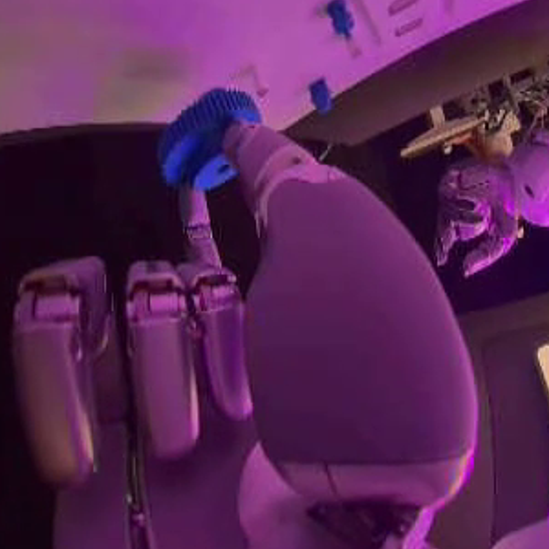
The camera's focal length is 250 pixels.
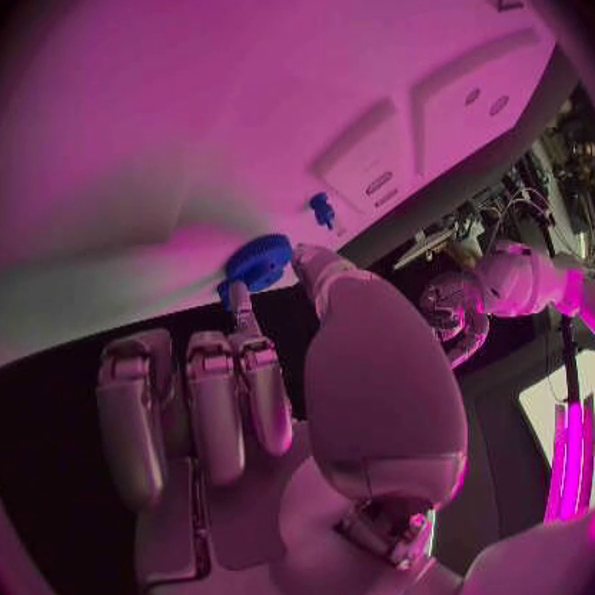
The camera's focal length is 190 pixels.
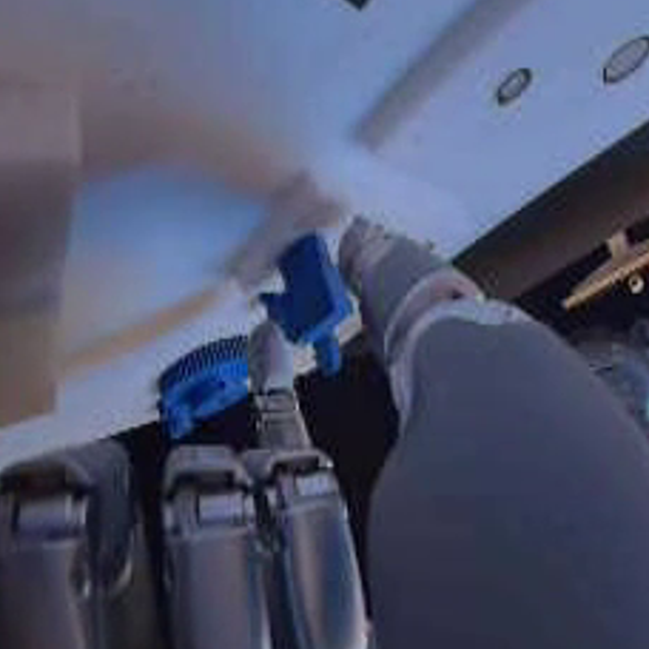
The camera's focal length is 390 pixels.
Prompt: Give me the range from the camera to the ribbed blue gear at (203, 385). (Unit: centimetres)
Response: 20.8

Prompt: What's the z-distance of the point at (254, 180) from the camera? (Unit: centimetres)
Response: 10.9

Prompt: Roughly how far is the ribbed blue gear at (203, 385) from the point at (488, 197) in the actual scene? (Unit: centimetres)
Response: 16.8

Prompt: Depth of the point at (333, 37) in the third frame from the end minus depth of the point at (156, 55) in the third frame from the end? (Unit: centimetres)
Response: 4.4

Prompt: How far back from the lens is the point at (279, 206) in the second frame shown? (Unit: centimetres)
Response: 12.3

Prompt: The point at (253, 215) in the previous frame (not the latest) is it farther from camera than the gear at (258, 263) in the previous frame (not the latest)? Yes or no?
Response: No

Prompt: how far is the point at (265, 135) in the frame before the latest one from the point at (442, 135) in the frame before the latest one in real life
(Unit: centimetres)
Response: 12.9

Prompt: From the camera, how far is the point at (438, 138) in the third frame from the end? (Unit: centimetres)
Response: 124.1

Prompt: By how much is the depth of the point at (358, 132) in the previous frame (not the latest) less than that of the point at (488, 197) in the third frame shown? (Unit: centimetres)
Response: 9.2

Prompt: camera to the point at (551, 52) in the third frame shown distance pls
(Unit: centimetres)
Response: 9.0

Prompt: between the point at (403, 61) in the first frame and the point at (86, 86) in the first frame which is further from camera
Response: point at (403, 61) in the first frame

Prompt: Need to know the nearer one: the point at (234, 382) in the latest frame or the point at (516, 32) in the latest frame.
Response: point at (516, 32) in the latest frame

